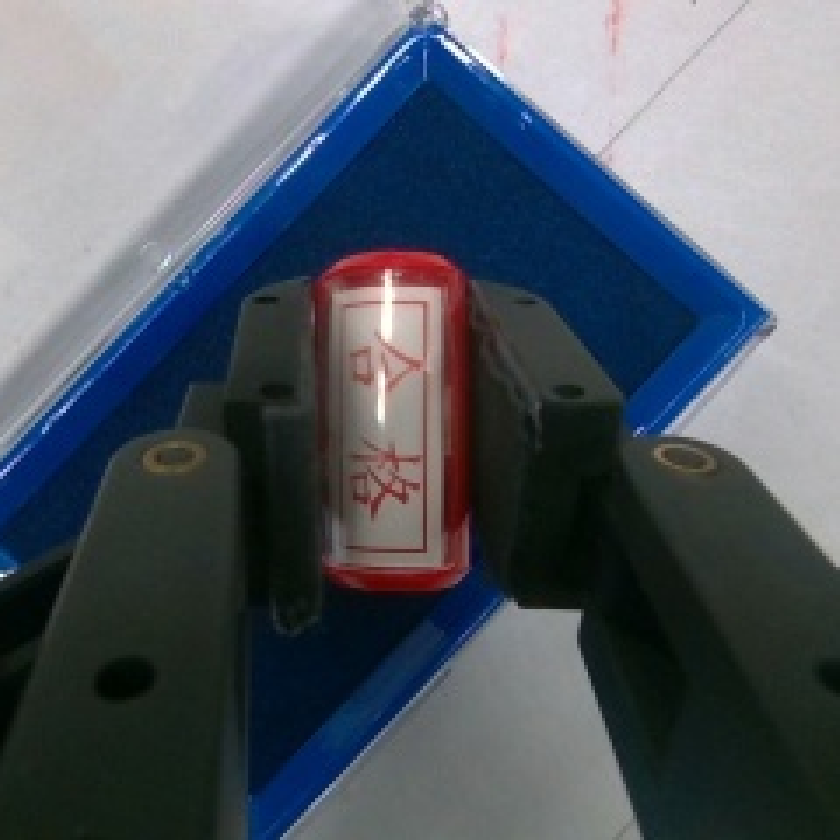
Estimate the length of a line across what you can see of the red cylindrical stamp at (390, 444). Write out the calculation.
Real span ≈ 4.4 cm
Edge pixels: (390, 253), (390, 589)
Span in the image = 589 − 253 = 336 px
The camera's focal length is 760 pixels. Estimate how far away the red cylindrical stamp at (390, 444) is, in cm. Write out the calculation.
Distance = focal length × real span / span in the image = 760 × 4.4 / 336 = 10.0 cm
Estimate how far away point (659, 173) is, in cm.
15.0
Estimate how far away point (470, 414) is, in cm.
10.3
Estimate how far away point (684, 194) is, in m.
0.150
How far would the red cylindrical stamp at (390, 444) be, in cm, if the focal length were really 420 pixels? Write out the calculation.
Distance = focal length × real span / span in the image = 420 × 4.4 / 336 = 5.5 cm
